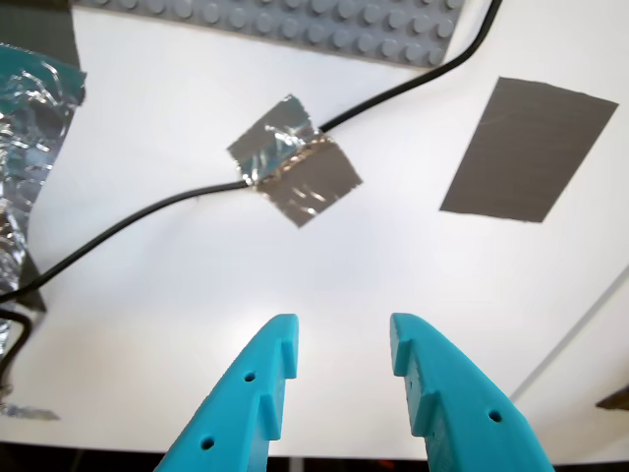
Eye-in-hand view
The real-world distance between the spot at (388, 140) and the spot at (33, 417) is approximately 27.9 cm.
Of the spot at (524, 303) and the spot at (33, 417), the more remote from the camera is the spot at (33, 417).
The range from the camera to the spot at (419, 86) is 12.2 cm.
